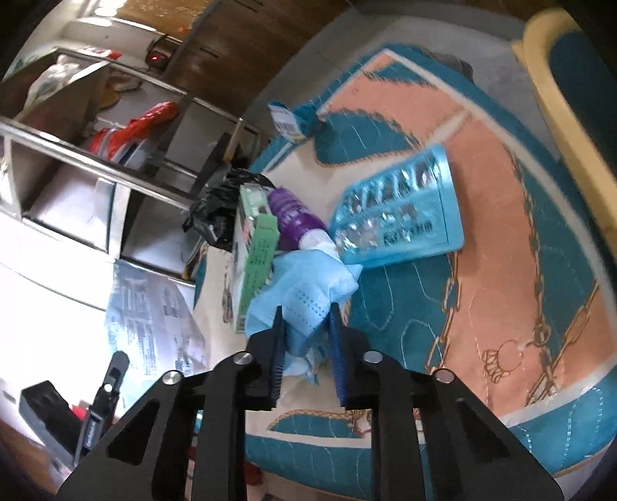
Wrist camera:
Are the camera and pixel 108,275 separated by more than 90 cm?
A: Yes
B: No
B: No
Estimate the true distance between pixel 427,130 and pixel 108,275.
A: 83 cm
B: 158 cm
A: 83 cm
Let me know the depth of pixel 404,93.
A: 8 cm
B: 16 cm
B: 16 cm
